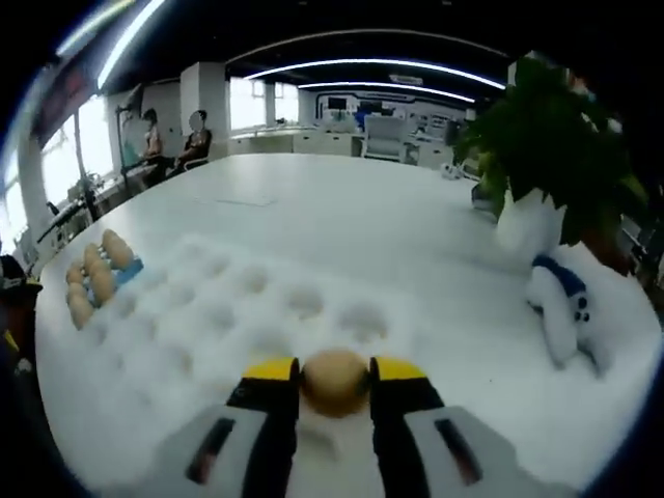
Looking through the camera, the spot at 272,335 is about 14.1 centimetres away.
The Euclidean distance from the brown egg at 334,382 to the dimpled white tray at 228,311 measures 10.9 centimetres.
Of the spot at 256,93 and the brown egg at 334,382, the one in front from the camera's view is the brown egg at 334,382.
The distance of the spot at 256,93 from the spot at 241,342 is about 682.6 centimetres.
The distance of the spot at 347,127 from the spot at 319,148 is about 50.1 centimetres.
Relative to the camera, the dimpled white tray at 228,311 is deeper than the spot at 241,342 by 2.3 centimetres.
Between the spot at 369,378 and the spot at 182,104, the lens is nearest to the spot at 369,378.
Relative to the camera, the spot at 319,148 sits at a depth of 247.8 centimetres.
